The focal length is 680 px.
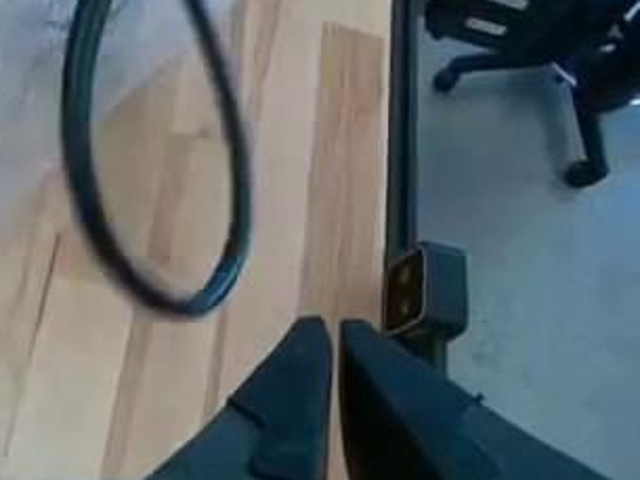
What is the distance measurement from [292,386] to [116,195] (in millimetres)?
321

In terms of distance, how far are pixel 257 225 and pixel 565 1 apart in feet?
1.62

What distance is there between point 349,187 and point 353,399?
343 millimetres

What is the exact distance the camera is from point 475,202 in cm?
145.9

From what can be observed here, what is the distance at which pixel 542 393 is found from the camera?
51.81 inches

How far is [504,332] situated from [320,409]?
4.369ft

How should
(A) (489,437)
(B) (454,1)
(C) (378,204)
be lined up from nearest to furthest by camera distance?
1. (A) (489,437)
2. (C) (378,204)
3. (B) (454,1)

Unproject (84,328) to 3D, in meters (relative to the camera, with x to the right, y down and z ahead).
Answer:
(-0.121, 0.045, 0.342)

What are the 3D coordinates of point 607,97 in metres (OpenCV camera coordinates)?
(0.601, -0.300, 1.464)

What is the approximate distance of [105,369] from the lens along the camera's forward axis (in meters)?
0.34

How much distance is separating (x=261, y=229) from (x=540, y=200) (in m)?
1.23

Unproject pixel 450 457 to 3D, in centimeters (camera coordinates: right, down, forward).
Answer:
(1.2, 2.0, 6.4)

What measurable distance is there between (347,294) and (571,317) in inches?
44.46

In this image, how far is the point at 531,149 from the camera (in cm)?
157.2

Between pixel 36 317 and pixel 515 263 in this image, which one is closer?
pixel 36 317

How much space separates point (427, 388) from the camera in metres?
0.08

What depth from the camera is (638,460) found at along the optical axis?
1.32 m

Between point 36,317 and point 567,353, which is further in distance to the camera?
point 567,353

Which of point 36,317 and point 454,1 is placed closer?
point 36,317

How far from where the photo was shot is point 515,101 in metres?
1.62

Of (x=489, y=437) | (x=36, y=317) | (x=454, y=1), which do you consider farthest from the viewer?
(x=454, y=1)

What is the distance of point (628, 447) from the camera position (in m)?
1.32

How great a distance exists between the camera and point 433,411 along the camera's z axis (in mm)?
74
